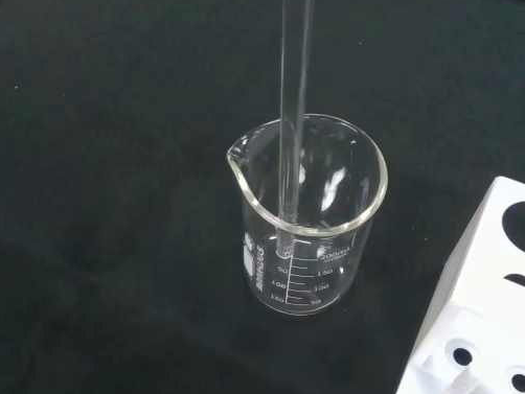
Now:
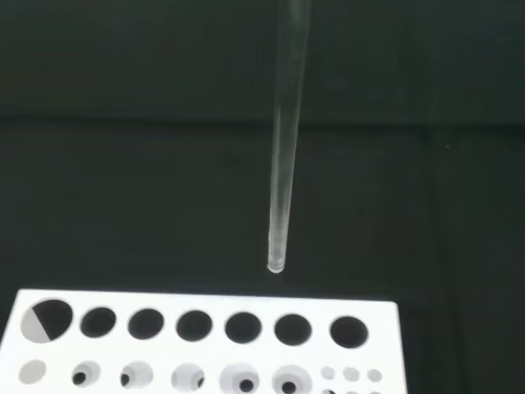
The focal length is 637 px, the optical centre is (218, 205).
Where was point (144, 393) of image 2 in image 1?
out of view
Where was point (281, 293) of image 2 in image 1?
out of view
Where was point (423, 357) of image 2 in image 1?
out of view
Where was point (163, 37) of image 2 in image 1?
out of view
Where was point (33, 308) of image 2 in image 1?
[510, 207]
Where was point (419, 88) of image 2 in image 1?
out of view
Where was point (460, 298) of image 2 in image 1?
out of view
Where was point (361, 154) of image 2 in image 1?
out of view
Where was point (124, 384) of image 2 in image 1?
out of view
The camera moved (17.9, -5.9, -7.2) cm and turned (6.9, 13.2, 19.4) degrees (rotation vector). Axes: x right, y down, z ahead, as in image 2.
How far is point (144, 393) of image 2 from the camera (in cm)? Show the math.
Match in image 1: out of view, so can't triangulate
Depth by eye ≈ 35.2 cm
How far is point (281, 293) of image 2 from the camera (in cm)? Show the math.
Match in image 1: out of view, so can't triangulate
Depth by eye ≈ 48.8 cm
